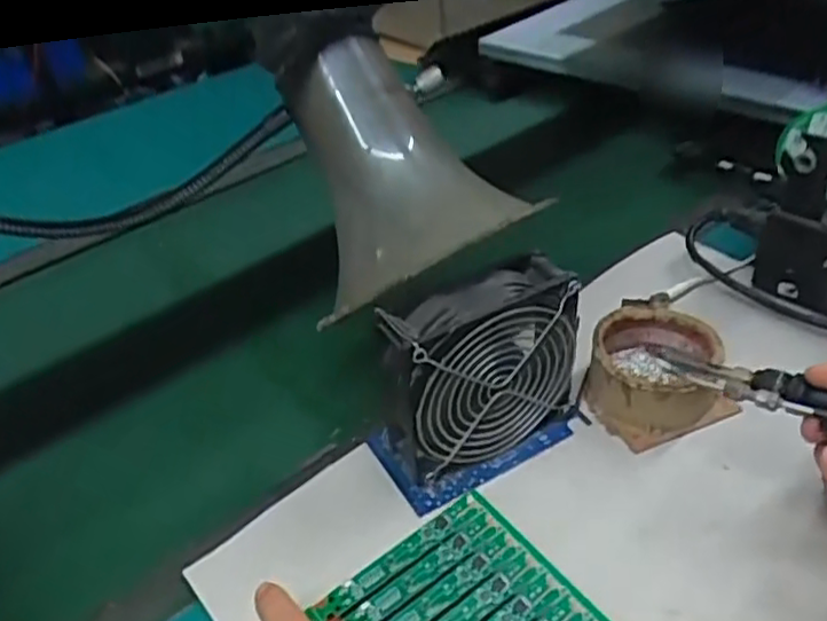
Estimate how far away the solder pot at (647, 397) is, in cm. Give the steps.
Edges: (587, 405), (739, 406)
Real size: about 10.5 cm
Size in the image = sqrt((739 - 587)^2 + (406 - 405)^2) = 152 px
Focal length: about 740 px
Distance = focal length * real size / size in the image = 740 * 10.5 / 152 = 51.1 cm
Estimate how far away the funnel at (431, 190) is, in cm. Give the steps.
Edges: (318, 329), (555, 199)
Real size: about 17.6 cm
Size in the image = sqrt((555 - 318)^2 + (329 - 199)^2) = 270 px
Distance = focal length * real size / size in the image = 740 * 17.6 / 270 = 48.2 cm
